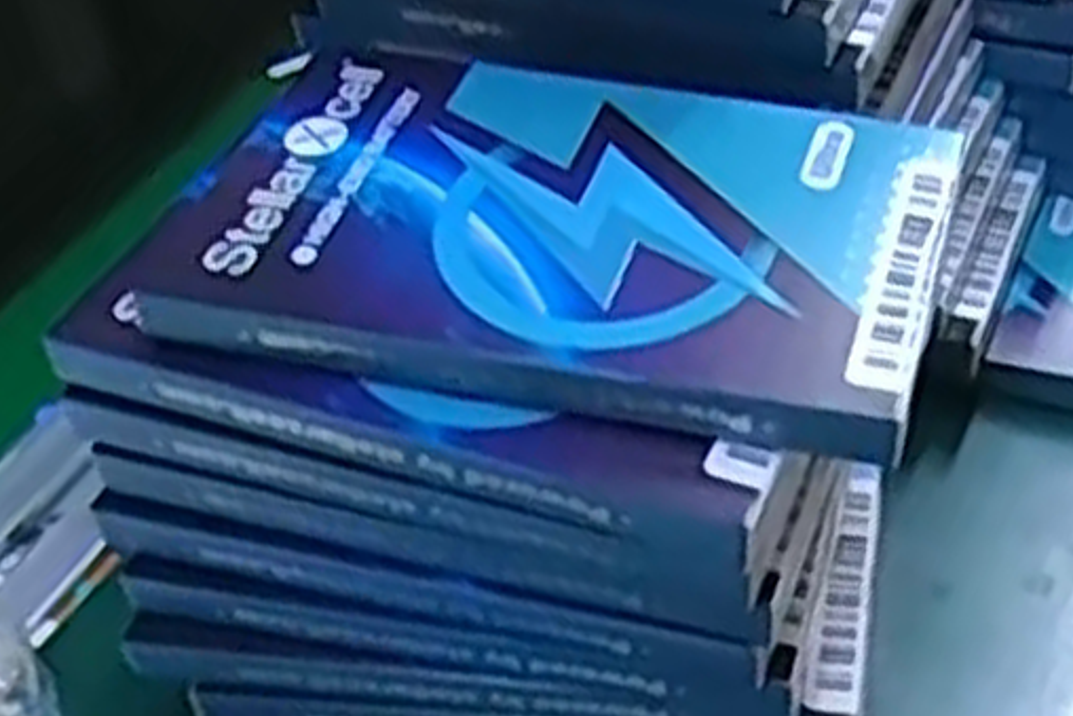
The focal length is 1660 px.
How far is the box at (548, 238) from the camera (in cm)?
30.5
